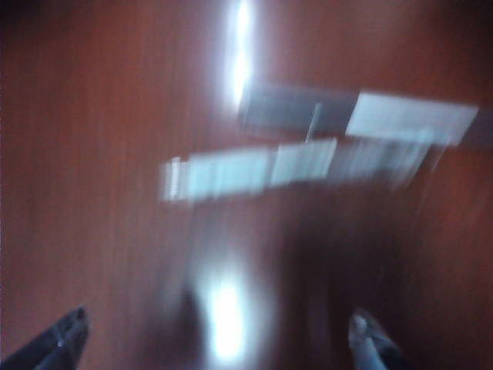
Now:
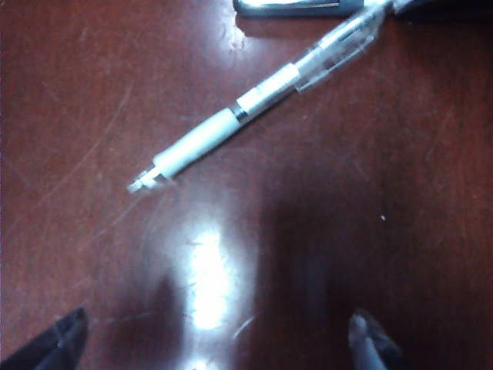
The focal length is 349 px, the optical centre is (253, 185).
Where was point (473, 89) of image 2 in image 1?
[434, 180]
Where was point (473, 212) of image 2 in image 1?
[449, 292]
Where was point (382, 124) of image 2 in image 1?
[358, 216]
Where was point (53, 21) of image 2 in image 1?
[73, 146]
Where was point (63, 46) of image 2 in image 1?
[82, 166]
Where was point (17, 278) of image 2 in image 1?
out of view
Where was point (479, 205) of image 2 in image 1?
[454, 285]
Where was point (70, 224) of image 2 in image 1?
hidden
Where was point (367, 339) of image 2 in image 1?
on the gripper
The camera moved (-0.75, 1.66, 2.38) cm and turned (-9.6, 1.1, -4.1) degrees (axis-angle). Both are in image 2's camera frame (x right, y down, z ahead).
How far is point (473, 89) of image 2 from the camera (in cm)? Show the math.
Same point in image 1: (434, 180)
Lens distortion: small
With the camera's turn undone = (434, 180) rotated by (9.6, -1.1, 4.1) degrees = (430, 134)
Disparity in y = 134 - 89 = 45 px
Pixels from centre = 134 - 185 = -51 px
Depth = (focal length * move down - pixels from centre * move ahead) / disparity = (349 * 1.66 - (-51) * 2.38) / 45 = (579.34 - (-121.38)) / 45 = 700.72 / 45 = 15.6 cm
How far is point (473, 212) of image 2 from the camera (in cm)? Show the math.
Same point in image 1: (449, 292)
Lens distortion: small
With the camera's turn undone = (449, 292) rotated by (9.6, -1.1, 4.1) degrees = (427, 243)
Disparity in x = 427 - 473 = -46 px
Pixels from centre = 427 - 253 = 174 px
Depth = (focal length * move right - pixels from centre * move ahead) / disparity = (349 * (-0.75) - 174 * 2.38) / (-46) = (-261.75 - 414.12) / (-46) = -675.87 / (-46) = 14.7 cm
